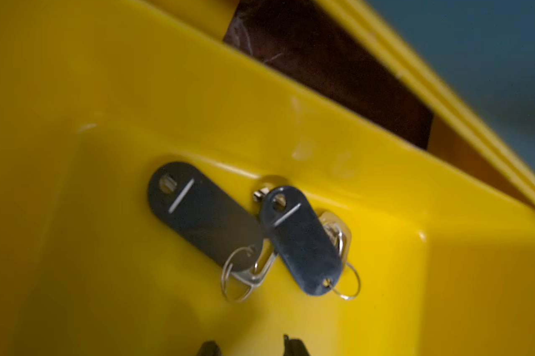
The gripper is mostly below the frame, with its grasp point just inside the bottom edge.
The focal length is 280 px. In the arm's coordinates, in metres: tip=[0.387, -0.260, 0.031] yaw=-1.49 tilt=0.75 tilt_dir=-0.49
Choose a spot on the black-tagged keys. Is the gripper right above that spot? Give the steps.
Black-tagged keys: at (205, 211)
Where the gripper would land: (235, 340)
Error right in the picture ≈ -0.014 m
Error up in the picture ≈ 0.046 m
Picture right, in the arm's axes = (cos(yaw), sin(yaw)) = (cos(-1.49), sin(-1.49)) = (0.081, -0.997)
Picture up, in the arm's axes = (-sin(yaw), cos(yaw)) = (0.997, 0.081)
Move = error right · picture right + error up · picture up = -0.014 · (0.081, -0.997) + 0.046 · (0.997, 0.081) = (0.045, 0.018) m
Goal = tip + move = (0.387, -0.260) + (0.045, 0.018) = (0.432, -0.242) m
Length of the move = √(0.045² + 0.018²) = 0.048 m
Lined up (within 0.02 m)? 0.048 ≥ 0.02, so no
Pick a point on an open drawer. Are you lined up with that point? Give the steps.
Open drawer: at (121, 77)
Where the gripper would land: (235, 340)
Error right in the picture ≈ -0.045 m
Error up in the picture ≈ 0.077 m
Picture right, in the arm's axes = (cos(yaw), sin(yaw)) = (cos(-1.49), sin(-1.49)) = (0.081, -0.997)
Picture up, in the arm's axes = (-sin(yaw), cos(yaw)) = (0.997, 0.081)
Move = error right · picture right + error up · picture up = -0.045 · (0.081, -0.997) + 0.077 · (0.997, 0.081) = (0.073, 0.051) m
Goal = tip + move = (0.387, -0.260) + (0.073, 0.051) = (0.460, -0.209) m
Length of the move = √(0.073² + 0.051²) = 0.089 m
Lined up (within 0.02 m)? 0.089 ≥ 0.02, so no
